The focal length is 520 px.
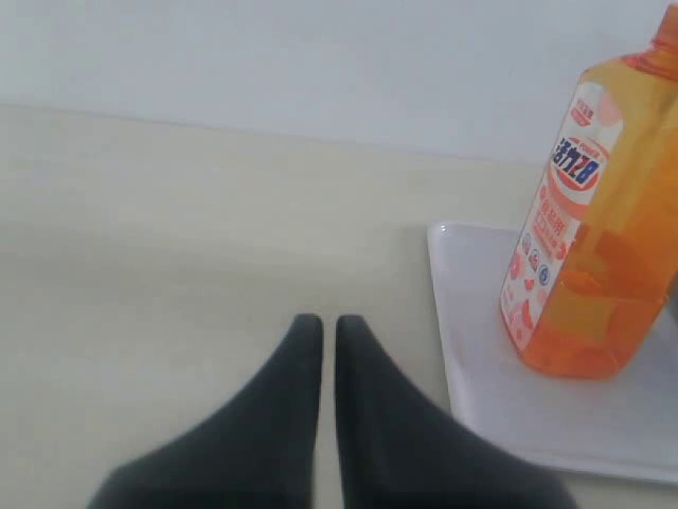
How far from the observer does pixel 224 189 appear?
543mm

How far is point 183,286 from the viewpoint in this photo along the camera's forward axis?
0.411 metres

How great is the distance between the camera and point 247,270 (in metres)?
0.434

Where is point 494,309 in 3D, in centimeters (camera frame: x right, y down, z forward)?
(12.8, 6.3, 42.5)

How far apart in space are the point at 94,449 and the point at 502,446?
0.235 meters

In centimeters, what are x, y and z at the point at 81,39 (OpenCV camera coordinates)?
(-29.3, -21.9, 60.4)

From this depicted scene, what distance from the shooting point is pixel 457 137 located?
2.147 feet

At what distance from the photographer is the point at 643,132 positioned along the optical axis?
281 mm

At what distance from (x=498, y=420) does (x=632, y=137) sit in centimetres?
18.7

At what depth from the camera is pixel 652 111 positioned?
27.7cm

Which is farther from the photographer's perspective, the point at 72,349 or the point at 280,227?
the point at 280,227

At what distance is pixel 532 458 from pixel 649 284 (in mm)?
129

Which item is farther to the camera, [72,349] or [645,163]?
[72,349]

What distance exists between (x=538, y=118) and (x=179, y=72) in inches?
17.11

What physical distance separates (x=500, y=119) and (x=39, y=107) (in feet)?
1.889

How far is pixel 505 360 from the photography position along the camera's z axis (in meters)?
0.378

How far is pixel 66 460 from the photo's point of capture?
0.934 feet

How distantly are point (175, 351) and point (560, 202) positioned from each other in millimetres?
269

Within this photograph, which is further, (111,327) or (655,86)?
(111,327)

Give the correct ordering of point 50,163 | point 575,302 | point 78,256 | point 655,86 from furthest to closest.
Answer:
point 50,163 > point 78,256 > point 575,302 > point 655,86

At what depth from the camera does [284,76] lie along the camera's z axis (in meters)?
0.621

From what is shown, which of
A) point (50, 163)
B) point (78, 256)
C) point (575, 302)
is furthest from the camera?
point (50, 163)

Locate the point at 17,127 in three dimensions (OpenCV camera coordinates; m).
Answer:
(-0.370, -0.119, 0.610)
